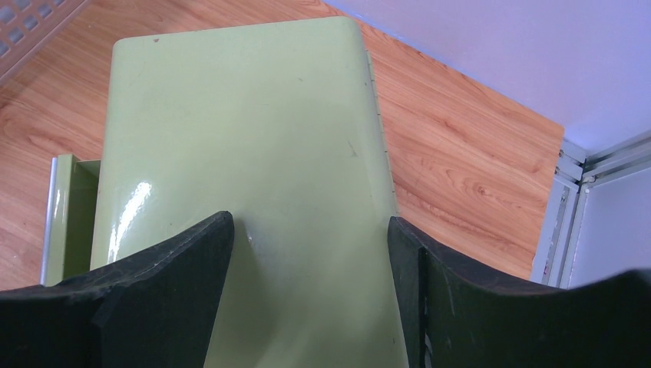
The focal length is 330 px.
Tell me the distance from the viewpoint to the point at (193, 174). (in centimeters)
Estimated at 15.9cm.
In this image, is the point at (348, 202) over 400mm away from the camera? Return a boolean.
false
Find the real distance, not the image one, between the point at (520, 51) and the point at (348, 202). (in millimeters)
I'd say 365mm.
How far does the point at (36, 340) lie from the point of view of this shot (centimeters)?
Its depth is about 5.2cm.
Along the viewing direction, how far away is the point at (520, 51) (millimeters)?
Depth: 389mm.
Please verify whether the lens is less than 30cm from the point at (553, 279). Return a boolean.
false
